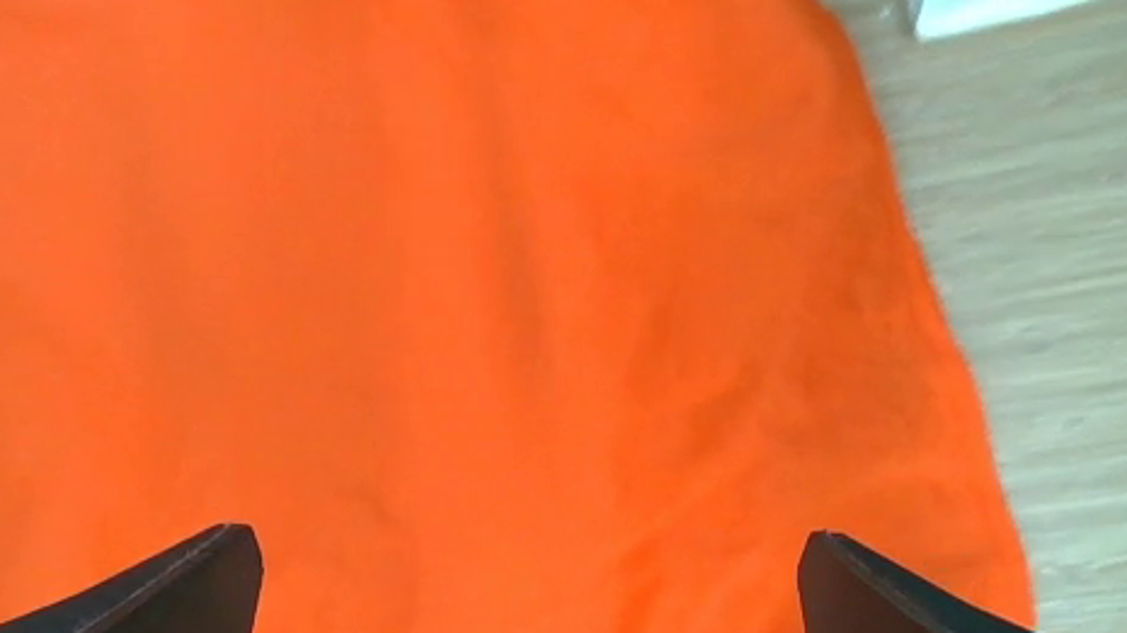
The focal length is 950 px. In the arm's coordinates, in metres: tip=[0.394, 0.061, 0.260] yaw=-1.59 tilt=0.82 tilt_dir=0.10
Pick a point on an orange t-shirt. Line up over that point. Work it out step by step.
Orange t-shirt: at (408, 212)
Going straight down, the gripper lands at: (604, 438)
Error right in the picture: about -0.082 m
Error up in the picture: about 0.092 m
Picture right, in the arm's axes = (cos(yaw), sin(yaw)) = (cos(-1.59), sin(-1.59)) = (-0.019, -1.000)
Picture up, in the arm's axes = (-sin(yaw), cos(yaw)) = (1.000, -0.019)
Move = error right * picture right + error up * picture up = -0.082 * (-0.019, -1.000) + 0.092 * (1.000, -0.019) = (0.094, 0.080) m
New position = tip + move = (0.394, 0.061) + (0.094, 0.080) = (0.488, 0.141) m
Distance to move = sqrt(0.094^2 + 0.080^2) = 0.123 m
Lined up before the move (within 0.02 m)? 0.123 >= 0.02, so no
